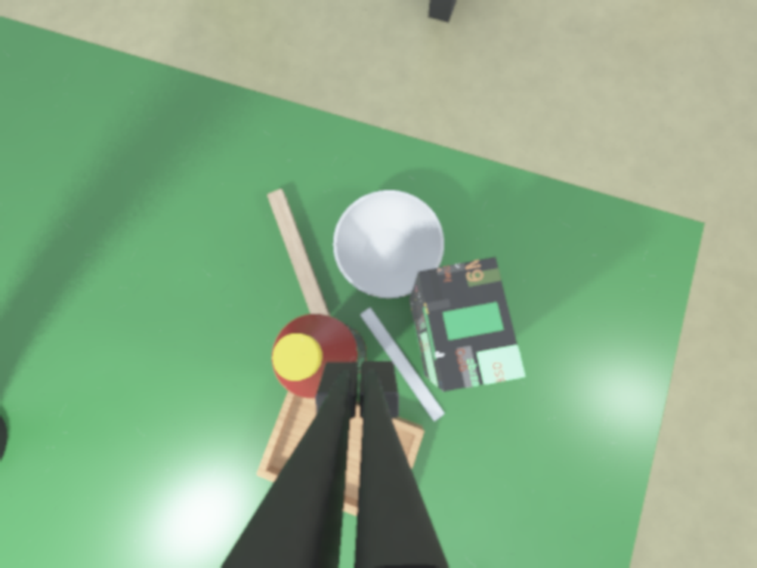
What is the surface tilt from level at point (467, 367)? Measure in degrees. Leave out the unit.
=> 0
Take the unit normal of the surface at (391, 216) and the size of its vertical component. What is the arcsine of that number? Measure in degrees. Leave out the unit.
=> 50
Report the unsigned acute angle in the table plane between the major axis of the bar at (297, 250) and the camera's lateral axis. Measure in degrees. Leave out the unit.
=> 68
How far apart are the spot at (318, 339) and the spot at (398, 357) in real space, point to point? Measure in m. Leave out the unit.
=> 0.17
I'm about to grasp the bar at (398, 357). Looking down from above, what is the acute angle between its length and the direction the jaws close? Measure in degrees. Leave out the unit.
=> 56
